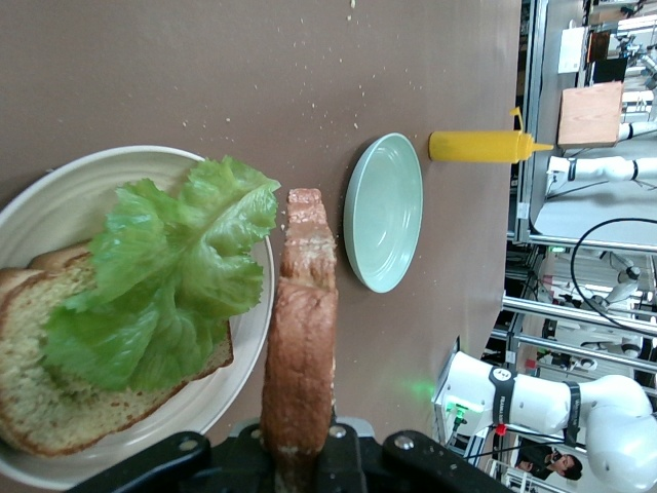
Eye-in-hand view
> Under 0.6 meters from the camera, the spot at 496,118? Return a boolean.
False
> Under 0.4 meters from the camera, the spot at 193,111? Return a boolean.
True
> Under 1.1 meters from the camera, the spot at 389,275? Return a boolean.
True
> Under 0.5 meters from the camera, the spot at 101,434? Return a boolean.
True
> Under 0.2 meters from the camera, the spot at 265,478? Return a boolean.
True
